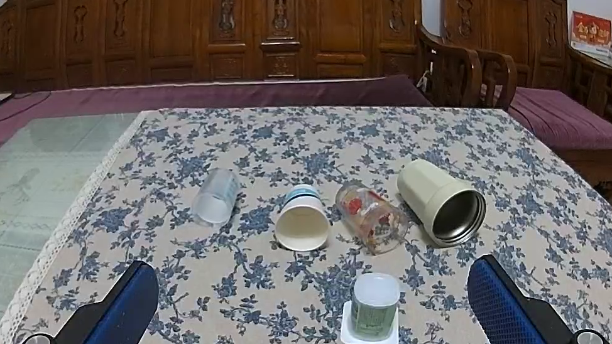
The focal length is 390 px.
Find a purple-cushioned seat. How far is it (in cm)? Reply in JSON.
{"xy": [564, 124], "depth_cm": 115.7}
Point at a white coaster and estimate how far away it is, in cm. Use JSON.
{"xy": [347, 336], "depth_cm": 38.4}
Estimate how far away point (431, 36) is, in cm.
142.0
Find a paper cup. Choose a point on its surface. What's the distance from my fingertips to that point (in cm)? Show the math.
Where the fingertips would meet: at (313, 253), depth ≈ 13.1 cm
Paper cup: at (302, 223), depth ≈ 49.6 cm
Ahead = object depth − fingertip depth = 49.6 − 13.1 = 36.5 cm
Right of the fingertips ≈ -1.5 cm
Down from the fingertips ≈ 5.7 cm
Total distance = √(ahead² + right² + down²) = √(36.5² + (-1.5)² + 5.7²) = 37.0 cm
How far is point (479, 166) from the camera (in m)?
0.724
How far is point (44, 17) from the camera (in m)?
1.442
